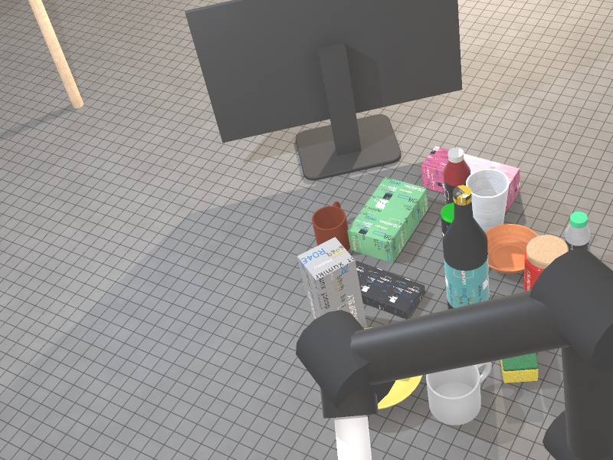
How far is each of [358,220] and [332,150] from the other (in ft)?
0.946

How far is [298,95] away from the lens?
197.8 centimetres

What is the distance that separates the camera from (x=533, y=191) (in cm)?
191.6

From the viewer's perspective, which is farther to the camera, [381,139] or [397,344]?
[381,139]

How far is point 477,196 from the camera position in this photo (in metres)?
1.772

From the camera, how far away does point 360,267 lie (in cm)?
181.2

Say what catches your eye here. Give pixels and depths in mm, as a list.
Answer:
- monitor (325, 71): 1915 mm
- box (388, 219): 1842 mm

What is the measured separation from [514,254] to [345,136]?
46.9 cm

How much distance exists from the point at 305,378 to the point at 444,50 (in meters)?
0.756

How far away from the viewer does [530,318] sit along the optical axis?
1055 millimetres

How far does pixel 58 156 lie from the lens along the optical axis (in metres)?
2.252

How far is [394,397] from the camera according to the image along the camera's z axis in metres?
1.610

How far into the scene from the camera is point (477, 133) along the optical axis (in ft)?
6.790

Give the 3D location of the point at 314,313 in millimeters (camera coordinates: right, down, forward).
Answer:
(15, 151, 1685)

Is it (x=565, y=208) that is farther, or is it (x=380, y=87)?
(x=380, y=87)

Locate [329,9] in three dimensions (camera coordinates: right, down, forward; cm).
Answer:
(4.6, -43.5, 184.7)

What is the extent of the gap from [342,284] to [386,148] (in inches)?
21.92

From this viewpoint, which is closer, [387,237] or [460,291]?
[460,291]
